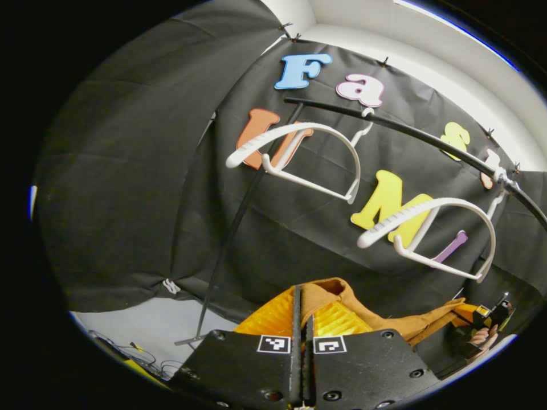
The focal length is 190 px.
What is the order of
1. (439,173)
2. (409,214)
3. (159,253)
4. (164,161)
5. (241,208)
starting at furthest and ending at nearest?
(159,253)
(164,161)
(439,173)
(241,208)
(409,214)

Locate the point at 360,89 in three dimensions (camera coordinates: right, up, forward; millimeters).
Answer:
(362, 607, 597)

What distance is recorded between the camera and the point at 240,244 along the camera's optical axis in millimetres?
788

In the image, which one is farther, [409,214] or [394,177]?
[394,177]

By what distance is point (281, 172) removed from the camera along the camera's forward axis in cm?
17.5

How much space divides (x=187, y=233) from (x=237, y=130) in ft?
2.07

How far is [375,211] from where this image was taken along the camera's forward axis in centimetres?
61.2

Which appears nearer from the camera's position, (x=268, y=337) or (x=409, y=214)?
(x=268, y=337)

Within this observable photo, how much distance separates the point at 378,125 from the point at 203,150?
30.74 inches

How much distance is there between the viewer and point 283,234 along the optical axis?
0.72m

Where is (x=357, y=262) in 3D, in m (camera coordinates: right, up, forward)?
(0.334, -0.270, 0.650)

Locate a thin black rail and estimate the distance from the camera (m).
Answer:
(427, 138), 0.172 m

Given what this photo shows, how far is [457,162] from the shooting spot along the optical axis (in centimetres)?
46.3

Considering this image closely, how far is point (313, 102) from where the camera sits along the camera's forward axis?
0.31m

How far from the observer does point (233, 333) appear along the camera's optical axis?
6.5 centimetres

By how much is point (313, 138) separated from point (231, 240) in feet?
1.75

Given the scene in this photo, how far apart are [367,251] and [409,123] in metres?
0.66

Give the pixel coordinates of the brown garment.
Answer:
(374, 316)

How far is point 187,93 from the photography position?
570mm
